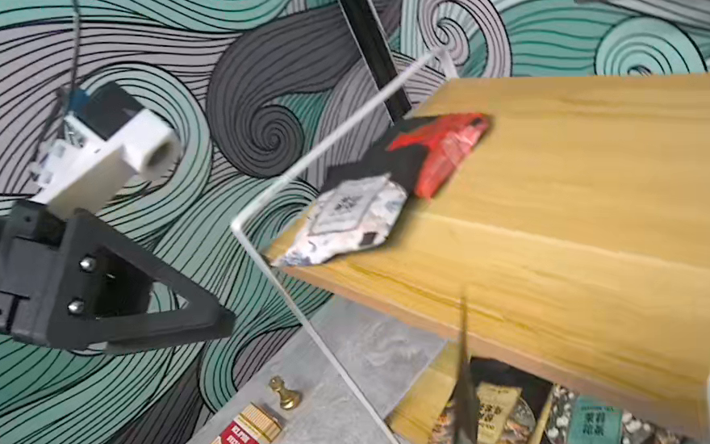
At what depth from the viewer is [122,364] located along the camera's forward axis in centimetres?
79.1

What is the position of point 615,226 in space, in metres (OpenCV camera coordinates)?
(0.111, 0.001, 0.218)

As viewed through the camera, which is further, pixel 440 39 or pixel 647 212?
pixel 440 39

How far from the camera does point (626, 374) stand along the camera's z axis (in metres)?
0.167

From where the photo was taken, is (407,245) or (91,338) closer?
(407,245)

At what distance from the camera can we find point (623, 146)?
256 millimetres

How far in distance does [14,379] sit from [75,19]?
1.317 ft

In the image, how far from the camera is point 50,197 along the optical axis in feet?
1.184

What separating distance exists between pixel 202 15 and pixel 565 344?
0.732m

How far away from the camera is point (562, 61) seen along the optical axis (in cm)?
69.3

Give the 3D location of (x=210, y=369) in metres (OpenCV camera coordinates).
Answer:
(-0.215, 0.214, 0.861)

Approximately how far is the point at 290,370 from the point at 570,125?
0.611 metres

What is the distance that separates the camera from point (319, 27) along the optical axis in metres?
0.906

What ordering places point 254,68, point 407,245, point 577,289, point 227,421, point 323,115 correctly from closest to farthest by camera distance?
point 577,289 < point 407,245 < point 227,421 < point 254,68 < point 323,115

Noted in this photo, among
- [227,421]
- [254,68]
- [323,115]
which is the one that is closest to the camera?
[227,421]

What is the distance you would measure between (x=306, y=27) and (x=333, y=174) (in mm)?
579

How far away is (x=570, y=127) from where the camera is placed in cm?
29.1

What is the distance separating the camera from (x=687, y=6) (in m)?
0.540

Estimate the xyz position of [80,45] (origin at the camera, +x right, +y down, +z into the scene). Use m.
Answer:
(-0.299, -0.177, 0.714)

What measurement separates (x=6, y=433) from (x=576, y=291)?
761 mm

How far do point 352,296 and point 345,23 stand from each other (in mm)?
729

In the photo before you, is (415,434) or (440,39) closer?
(415,434)

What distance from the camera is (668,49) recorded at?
0.576 metres
